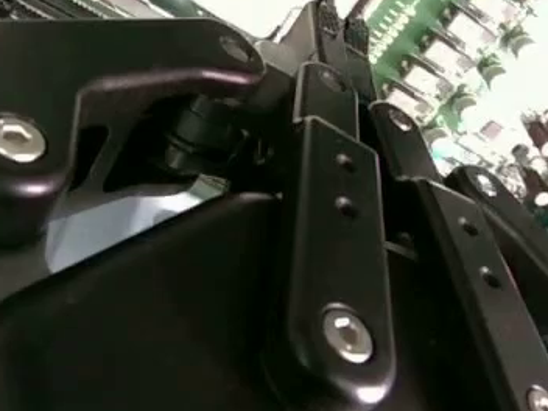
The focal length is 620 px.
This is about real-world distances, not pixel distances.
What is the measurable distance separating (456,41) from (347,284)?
140mm

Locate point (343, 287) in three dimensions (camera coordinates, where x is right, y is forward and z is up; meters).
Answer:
(0.009, 0.078, -0.010)

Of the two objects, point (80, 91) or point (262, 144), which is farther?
point (262, 144)

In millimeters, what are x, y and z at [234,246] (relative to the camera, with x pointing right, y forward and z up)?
(-5, 85, -6)

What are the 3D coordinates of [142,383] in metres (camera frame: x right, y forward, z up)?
(-0.013, 0.063, -0.018)

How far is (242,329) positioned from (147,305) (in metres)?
0.01

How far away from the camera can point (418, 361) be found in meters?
0.08

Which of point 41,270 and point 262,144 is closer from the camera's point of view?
point 41,270

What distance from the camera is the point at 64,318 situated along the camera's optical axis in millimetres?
65

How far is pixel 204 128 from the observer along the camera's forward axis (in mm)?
117

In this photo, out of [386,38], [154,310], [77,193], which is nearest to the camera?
[154,310]

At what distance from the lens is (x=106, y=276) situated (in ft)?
0.23

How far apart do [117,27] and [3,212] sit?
0.151 feet

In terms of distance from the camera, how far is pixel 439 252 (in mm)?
97

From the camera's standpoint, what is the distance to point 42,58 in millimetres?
90

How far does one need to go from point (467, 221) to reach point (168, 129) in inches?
2.23

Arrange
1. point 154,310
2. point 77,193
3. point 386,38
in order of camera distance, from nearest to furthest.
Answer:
point 154,310, point 77,193, point 386,38

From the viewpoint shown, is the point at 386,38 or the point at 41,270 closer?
the point at 41,270

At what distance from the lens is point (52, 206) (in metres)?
0.08

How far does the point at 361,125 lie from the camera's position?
0.441 feet

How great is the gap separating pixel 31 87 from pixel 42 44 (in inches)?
0.47

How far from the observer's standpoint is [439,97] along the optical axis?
20.9cm
